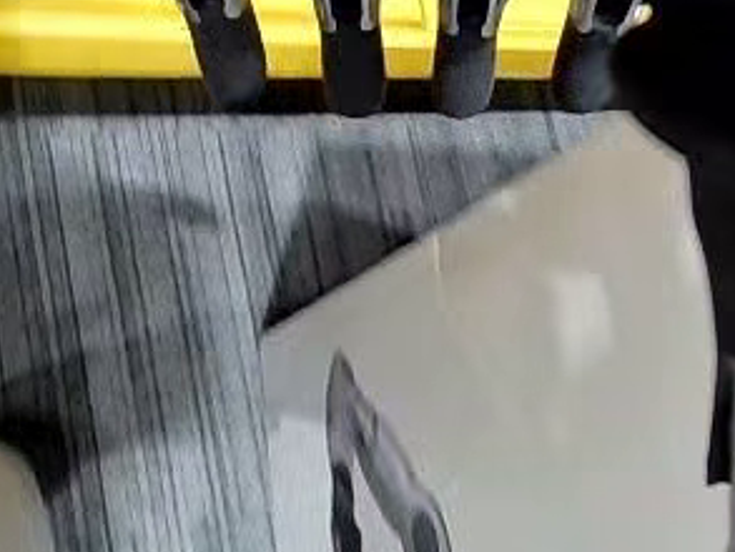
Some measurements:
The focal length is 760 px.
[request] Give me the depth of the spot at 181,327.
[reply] Close to 0.587 m.
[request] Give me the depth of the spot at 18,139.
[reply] Close to 0.585 m.
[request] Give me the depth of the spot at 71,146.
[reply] Close to 0.595 m.
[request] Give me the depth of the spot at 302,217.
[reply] Close to 0.638 m.
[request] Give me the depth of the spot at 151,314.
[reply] Close to 0.583 m.
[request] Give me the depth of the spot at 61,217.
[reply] Close to 0.581 m.
